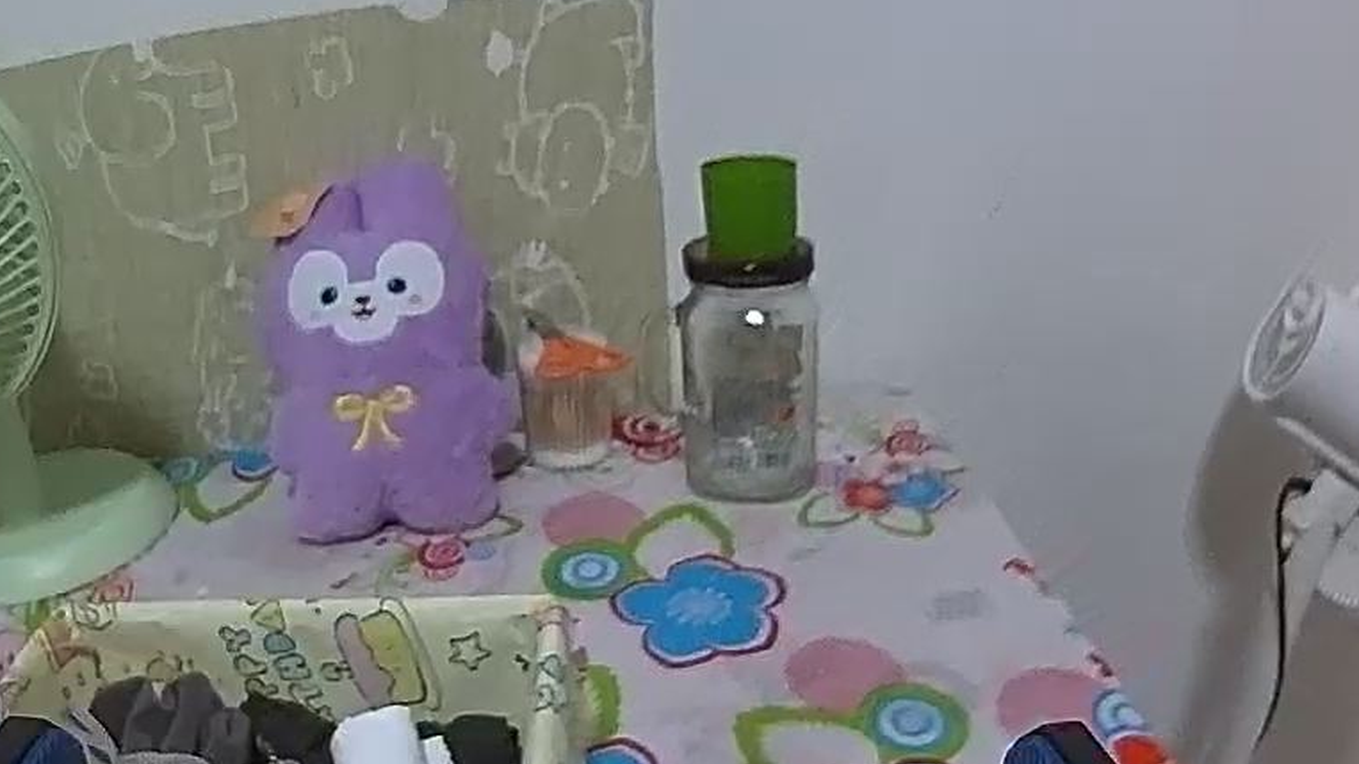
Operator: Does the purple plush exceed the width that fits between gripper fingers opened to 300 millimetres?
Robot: no
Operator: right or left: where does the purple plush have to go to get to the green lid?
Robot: right
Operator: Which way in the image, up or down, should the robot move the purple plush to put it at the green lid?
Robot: up
